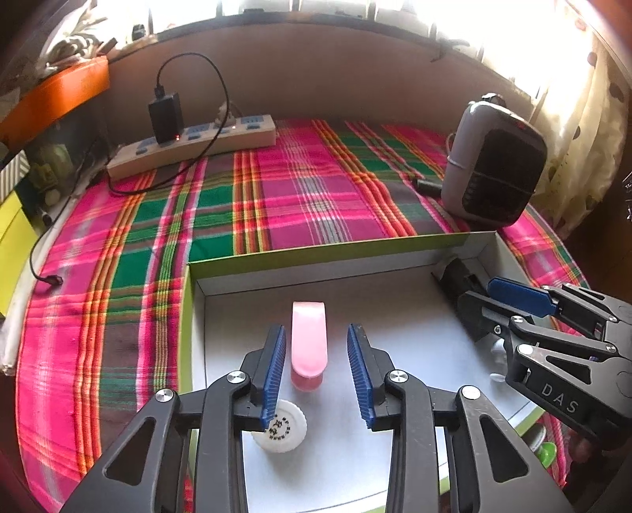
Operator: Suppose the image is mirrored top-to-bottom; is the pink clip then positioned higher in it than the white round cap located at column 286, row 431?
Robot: No.
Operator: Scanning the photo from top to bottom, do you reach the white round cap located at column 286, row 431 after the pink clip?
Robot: Yes.
